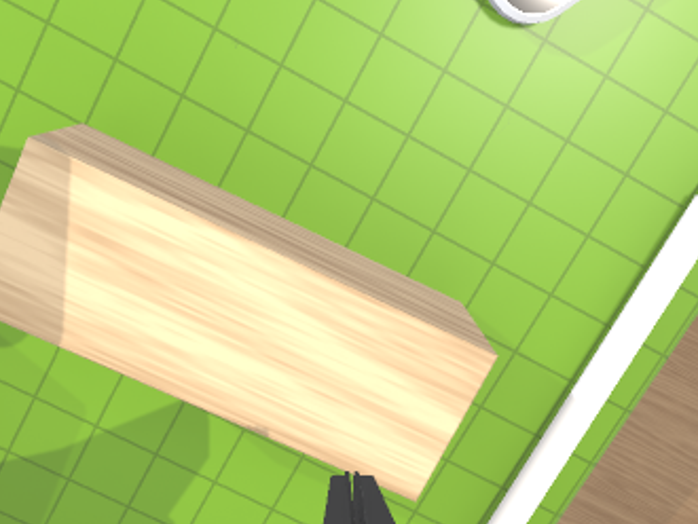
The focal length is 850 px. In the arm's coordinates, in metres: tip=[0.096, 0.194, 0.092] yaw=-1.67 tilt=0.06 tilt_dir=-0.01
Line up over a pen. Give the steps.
Pen: pixel (605, 366)
Spot straight below the gripper: (338, 406)
Offset right in the picture ≈ 0.072 m
Offset up in the picture ≈ -0.003 m
Picture right, in the arm's axes = (cos(yaw), sin(yaw)) = (cos(-1.67), sin(-1.67)) = (-0.099, -0.995)
Picture up, in the arm's axes = (-sin(yaw), cos(yaw)) = (0.995, -0.099)
Move = offset right × picture right + offset up × picture up = 0.072 × (-0.099, -0.995) + (-0.003) × (0.995, -0.099) = (-0.010, -0.071) m
Target = tip + move = (0.096, 0.194) + (-0.010, -0.071) = (0.086, 0.123) m
Length of the move = √((-0.010)² + (-0.071)²) = 0.072 m
Lined up to begin with (within 0.02 m)? 0.072 ≥ 0.02, so no
